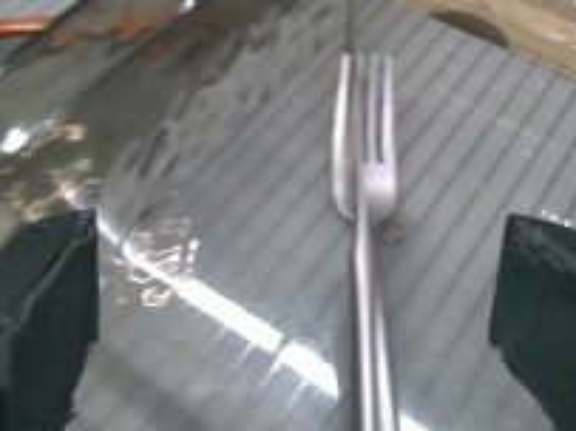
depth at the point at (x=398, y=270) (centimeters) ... 21.9
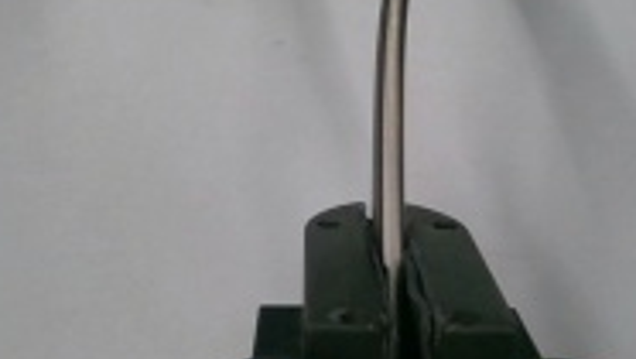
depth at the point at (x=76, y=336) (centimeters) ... 15.0
